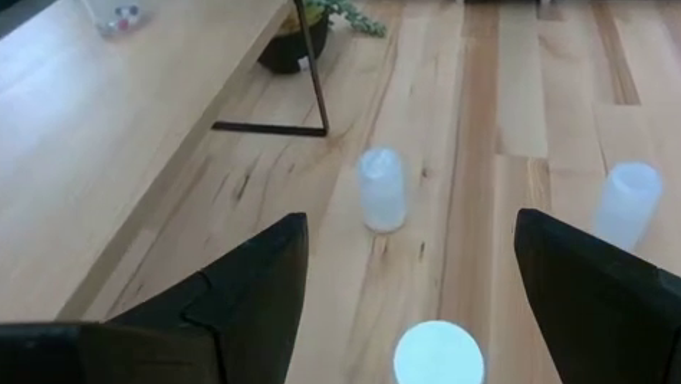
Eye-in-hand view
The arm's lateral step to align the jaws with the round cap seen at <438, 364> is 0.8 inches right.
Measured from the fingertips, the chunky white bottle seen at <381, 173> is 8.4 inches away.
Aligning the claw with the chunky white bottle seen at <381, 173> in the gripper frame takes 0.1 inches left and 2.7 inches down.
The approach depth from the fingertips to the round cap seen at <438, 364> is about 2.4 inches.
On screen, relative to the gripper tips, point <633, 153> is higher.
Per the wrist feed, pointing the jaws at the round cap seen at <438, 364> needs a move down.
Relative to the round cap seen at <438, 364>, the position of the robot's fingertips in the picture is higher.
